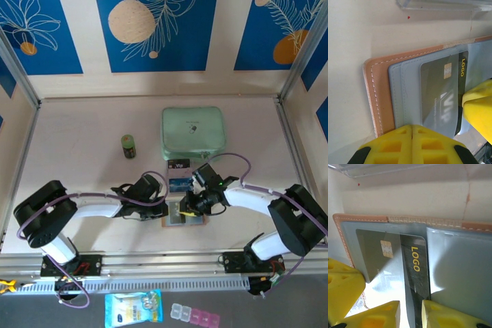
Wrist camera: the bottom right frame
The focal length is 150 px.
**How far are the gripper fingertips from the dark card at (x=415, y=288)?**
1.3 cm

